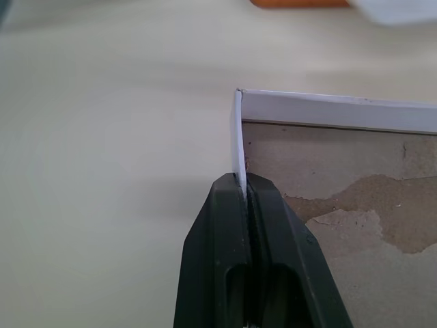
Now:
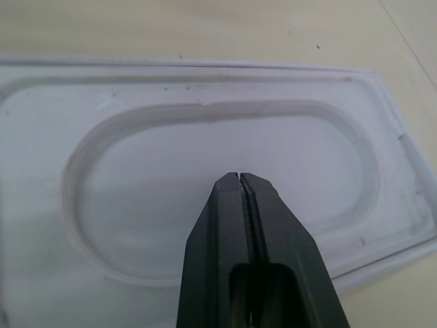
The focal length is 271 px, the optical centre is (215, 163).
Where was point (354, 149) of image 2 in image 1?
out of view
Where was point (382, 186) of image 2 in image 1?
out of view
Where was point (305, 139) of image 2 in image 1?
out of view
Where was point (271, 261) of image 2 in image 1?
on the gripper
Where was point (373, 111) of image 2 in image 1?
out of view
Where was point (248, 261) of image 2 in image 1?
on the gripper
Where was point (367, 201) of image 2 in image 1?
out of view
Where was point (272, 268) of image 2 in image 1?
on the gripper
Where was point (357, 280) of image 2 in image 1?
out of view
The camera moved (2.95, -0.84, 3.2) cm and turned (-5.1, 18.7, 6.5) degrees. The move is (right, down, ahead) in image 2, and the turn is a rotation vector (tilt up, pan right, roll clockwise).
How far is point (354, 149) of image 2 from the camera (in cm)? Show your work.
Match in image 1: out of view, so can't triangulate
Depth ≈ 13.0 cm
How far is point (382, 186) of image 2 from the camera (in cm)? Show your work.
Match in image 1: out of view, so can't triangulate
Depth ≈ 12.4 cm
